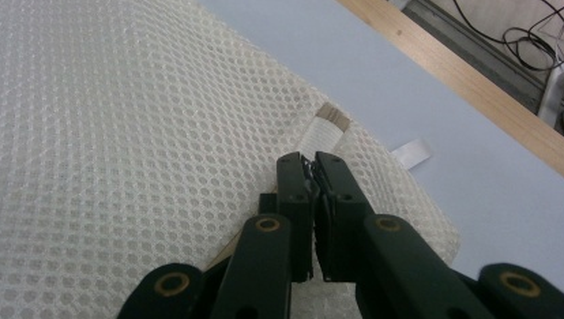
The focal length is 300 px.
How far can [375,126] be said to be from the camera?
5.45 inches

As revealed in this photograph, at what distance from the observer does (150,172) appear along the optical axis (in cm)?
8.4

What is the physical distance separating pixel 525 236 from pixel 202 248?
0.152 metres

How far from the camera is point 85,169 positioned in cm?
8.0

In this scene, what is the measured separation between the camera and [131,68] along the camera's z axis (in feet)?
0.306

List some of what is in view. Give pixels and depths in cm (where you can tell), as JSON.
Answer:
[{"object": "mesh", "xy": [132, 134]}, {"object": "small white label", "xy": [412, 153], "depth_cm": 13.7}]

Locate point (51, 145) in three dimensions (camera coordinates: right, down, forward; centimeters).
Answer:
(-6.3, -0.4, 8.0)

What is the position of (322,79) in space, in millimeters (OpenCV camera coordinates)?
(19, -37, 139)

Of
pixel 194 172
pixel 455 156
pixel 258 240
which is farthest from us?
pixel 455 156

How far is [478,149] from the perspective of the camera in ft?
0.498

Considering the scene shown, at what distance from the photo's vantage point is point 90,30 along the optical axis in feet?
0.311

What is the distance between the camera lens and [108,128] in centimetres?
8.6

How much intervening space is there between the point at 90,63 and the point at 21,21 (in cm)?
2.5

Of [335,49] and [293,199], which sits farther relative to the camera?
[335,49]

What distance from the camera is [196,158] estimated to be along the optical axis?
0.290 ft

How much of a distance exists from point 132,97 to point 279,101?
0.047 m

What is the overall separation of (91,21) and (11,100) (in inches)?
1.35
